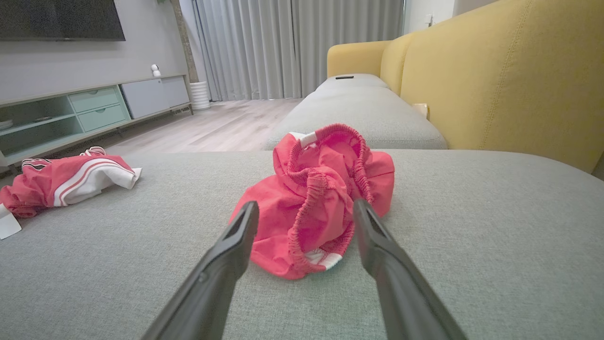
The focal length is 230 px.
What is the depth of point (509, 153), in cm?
44.7
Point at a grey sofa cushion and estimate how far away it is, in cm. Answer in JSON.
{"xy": [493, 220], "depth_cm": 25.5}
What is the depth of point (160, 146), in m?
1.940
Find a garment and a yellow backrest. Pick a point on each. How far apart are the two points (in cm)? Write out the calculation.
Garment: at (332, 184), depth ≈ 19.4 cm
Yellow backrest: at (504, 70), depth ≈ 49.2 cm
Difference in the image plane ≈ 49.2 cm
Depth difference = 49.2 − 19.4 = 29.8 cm
Total distance = √(difference in the image plane² + depth difference²) = √(49.2² + 29.8²) = 57.5 cm
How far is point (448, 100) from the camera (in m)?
0.732
